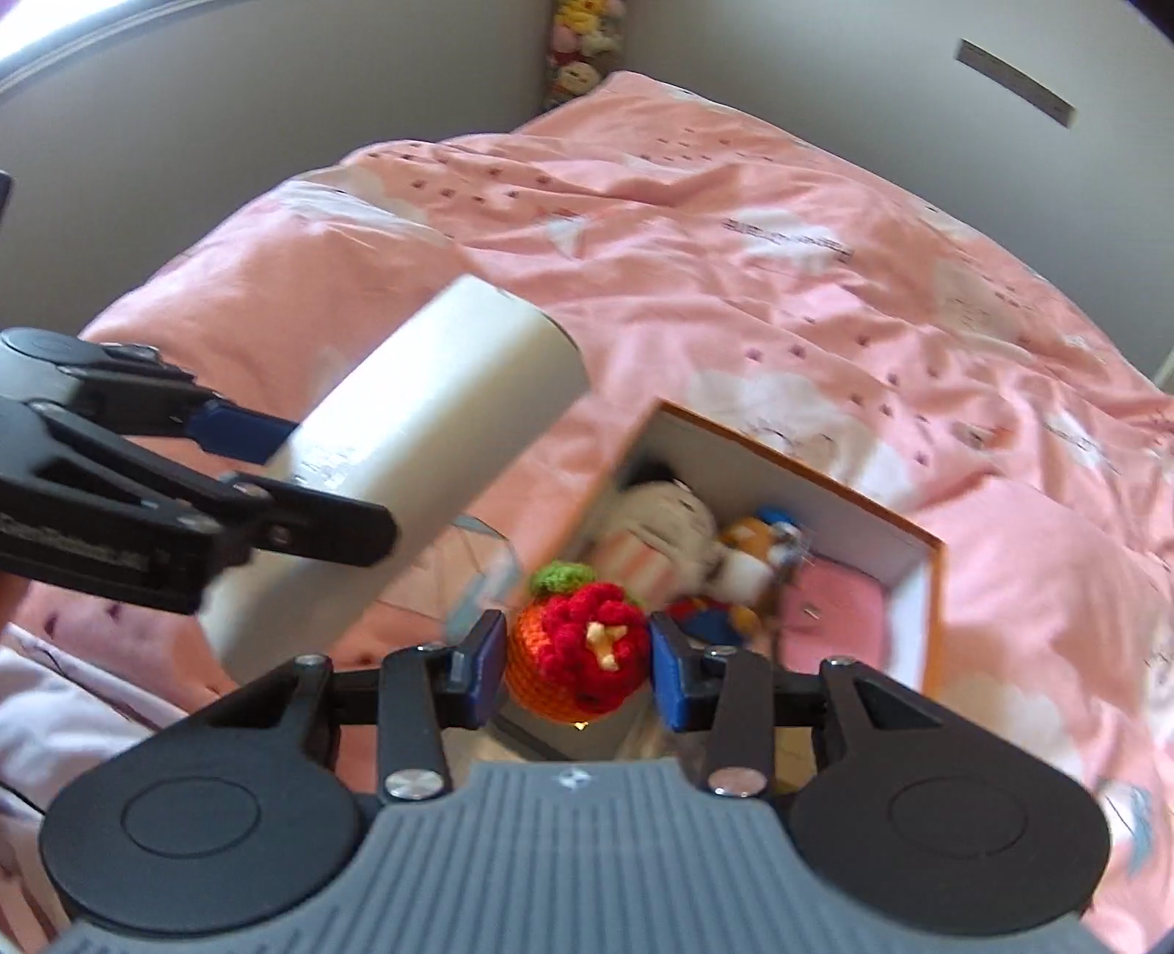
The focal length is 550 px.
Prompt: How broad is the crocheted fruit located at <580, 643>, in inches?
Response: 1.4

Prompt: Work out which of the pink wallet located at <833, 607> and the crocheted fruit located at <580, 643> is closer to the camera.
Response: crocheted fruit

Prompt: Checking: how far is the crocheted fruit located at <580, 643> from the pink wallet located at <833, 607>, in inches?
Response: 10.4

